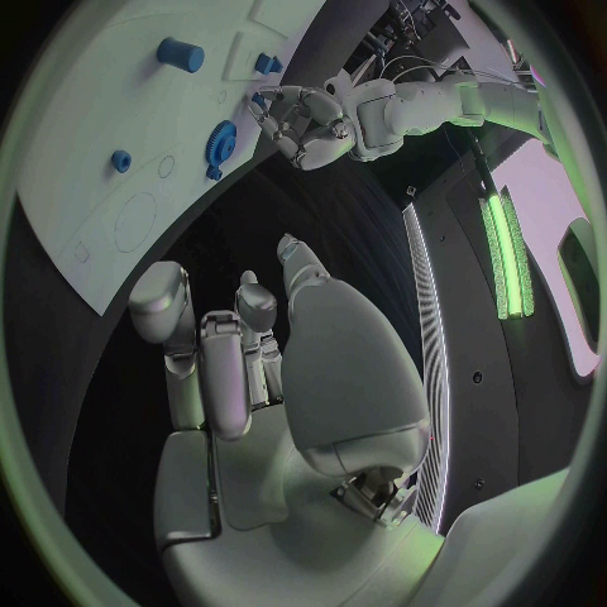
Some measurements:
Taking the surface at [199, 180] as the closer one, how much farther is the surface at [364, 186]? (Unit: m) Tell me briefly.
1.47 m more distance.
Taking the surface at [444, 362] as the closer one, how much farther is the surface at [448, 268]? (Unit: m) Tell me briefly.
0.25 m more distance.
Taking the surface at [435, 387] as the closer one, how much farther is the surface at [449, 273]? (Unit: m) Tell me briefly.
0.25 m more distance.
How far is the surface at [435, 387] from the surface at [444, 362]? (Unit: m) Tell me briefly.
0.21 m or so.
